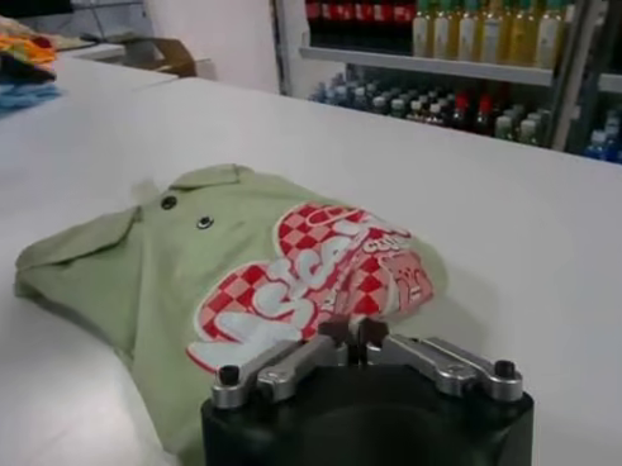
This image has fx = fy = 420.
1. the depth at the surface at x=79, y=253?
33.9 centimetres.
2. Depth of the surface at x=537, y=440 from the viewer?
I'd estimate 20.5 centimetres.
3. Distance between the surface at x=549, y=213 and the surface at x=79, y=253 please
~40.2 centimetres
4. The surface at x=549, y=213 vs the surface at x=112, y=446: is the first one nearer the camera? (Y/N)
N
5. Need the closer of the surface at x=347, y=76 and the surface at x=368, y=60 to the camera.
That would be the surface at x=368, y=60.
